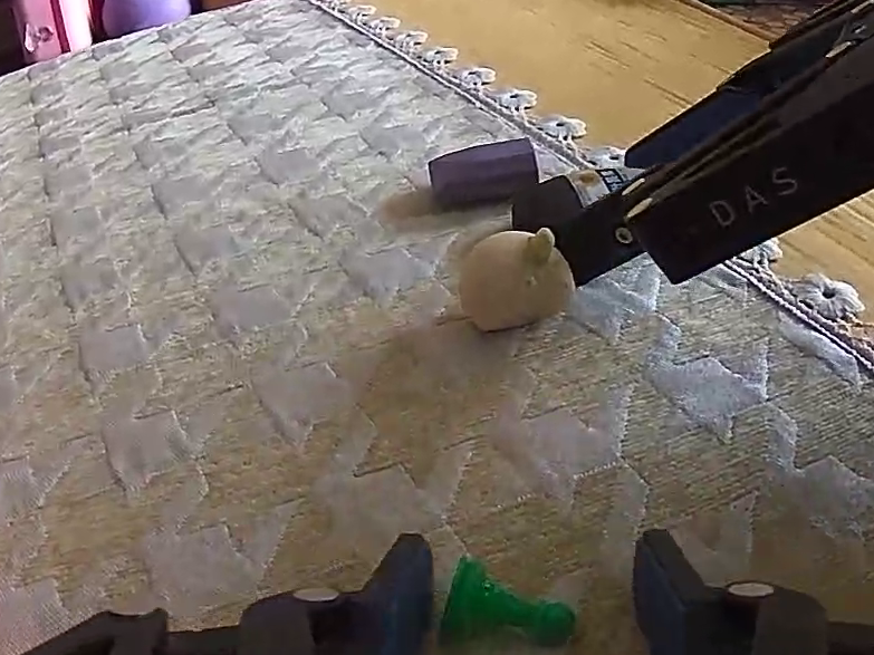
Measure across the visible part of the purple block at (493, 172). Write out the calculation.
Physical size ≈ 3.6 cm
Edge pixels: (431, 184), (536, 165)
Size in the image = √((536 − 431)² + (184 − 165)²) = 107 px
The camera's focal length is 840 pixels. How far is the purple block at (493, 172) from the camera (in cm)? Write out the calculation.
Depth = focal length × physical size / size in the image = 840 × 3.6 / 107 = 28.3 cm
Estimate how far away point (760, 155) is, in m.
0.158
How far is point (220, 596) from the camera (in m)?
0.163
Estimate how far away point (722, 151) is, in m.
0.171
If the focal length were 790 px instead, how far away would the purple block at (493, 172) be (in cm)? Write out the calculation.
Depth = focal length × physical size / size in the image = 790 × 3.6 / 107 = 26.6 cm
